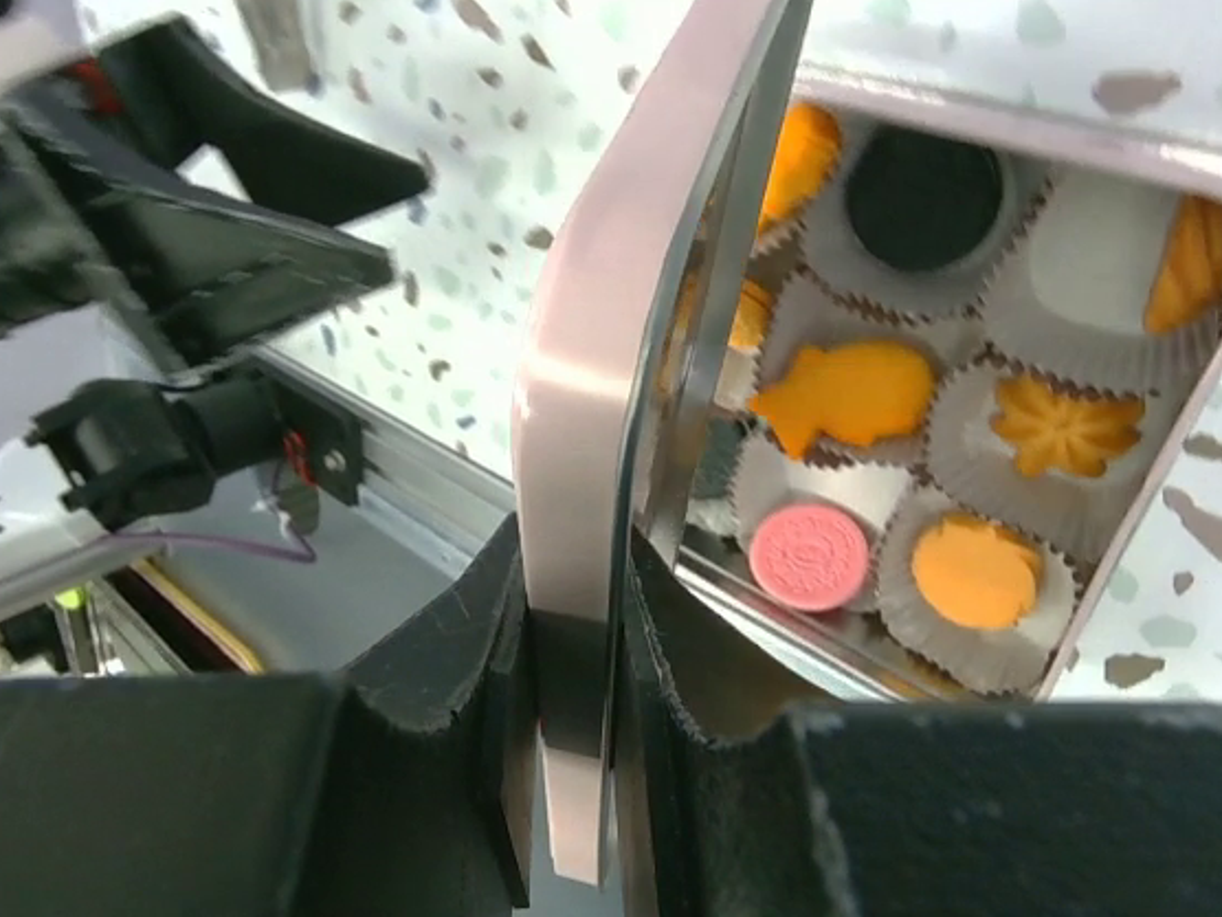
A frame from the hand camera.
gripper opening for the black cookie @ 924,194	5 centimeters
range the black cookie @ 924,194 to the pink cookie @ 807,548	14 centimeters
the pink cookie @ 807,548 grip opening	4 centimeters
